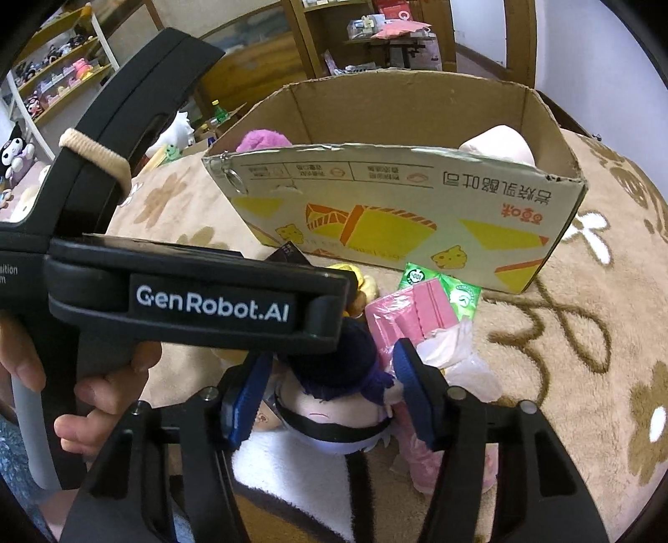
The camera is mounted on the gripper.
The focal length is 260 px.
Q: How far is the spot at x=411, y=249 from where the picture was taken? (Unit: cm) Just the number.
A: 16.6
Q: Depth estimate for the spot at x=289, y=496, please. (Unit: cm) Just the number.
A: 12.5
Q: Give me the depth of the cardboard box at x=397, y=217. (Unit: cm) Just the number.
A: 14.4
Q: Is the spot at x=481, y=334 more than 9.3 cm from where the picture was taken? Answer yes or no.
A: Yes
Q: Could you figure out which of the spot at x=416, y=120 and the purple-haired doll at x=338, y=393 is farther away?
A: spot at x=416, y=120
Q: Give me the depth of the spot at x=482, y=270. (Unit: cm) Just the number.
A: 15.2
